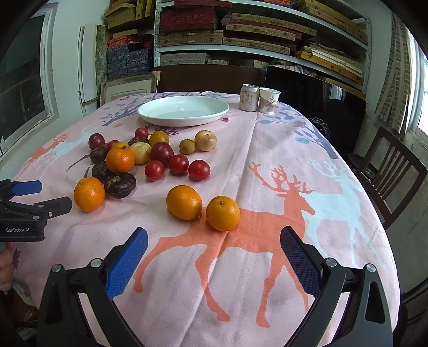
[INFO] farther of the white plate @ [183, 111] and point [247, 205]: The white plate @ [183, 111].
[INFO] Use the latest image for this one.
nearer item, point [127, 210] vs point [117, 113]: Point [127, 210].
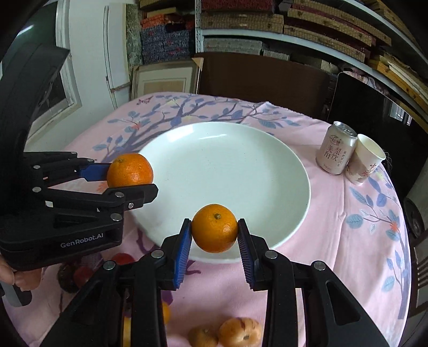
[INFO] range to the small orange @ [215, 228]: 107 mm.
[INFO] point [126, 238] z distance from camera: 178 mm.
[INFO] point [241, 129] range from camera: 297 mm.
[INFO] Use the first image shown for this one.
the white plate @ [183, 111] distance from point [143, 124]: 139 mm.
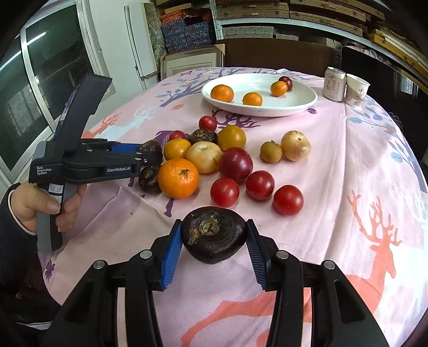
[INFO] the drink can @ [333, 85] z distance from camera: 284 mm.
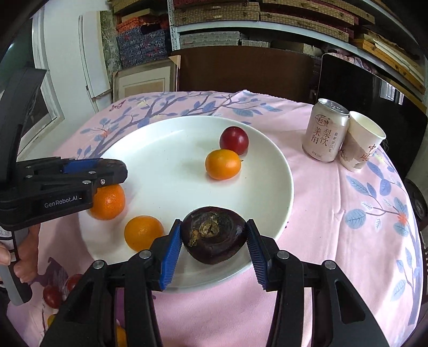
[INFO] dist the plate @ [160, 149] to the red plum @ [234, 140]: 117 mm.
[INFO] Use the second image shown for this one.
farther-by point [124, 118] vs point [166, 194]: 192 mm.
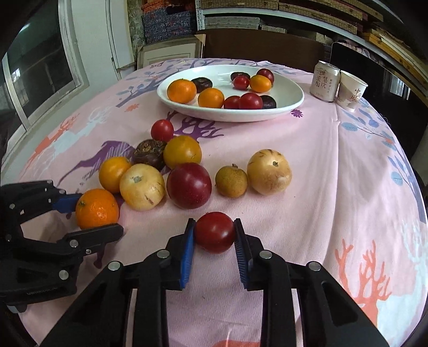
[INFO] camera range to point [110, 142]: 211 mm.
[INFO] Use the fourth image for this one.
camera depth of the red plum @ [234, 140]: 204 mm.
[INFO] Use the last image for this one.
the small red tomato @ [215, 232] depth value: 104 mm.
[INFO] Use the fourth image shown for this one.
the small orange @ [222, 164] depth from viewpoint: 179 mm.
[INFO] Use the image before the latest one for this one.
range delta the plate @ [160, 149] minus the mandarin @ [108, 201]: 104 mm.
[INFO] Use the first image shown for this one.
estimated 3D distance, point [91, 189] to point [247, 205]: 194 mm.
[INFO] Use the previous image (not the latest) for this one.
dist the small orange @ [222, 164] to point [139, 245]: 118 mm.
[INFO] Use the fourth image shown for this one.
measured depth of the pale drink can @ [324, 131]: 188 mm.
